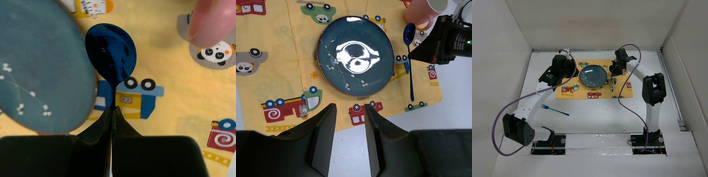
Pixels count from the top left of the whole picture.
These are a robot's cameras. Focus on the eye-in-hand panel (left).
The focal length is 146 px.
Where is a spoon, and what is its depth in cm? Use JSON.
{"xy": [110, 51], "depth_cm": 11.9}
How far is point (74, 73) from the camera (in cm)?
19.1
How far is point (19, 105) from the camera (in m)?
0.246
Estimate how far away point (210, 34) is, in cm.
7.6
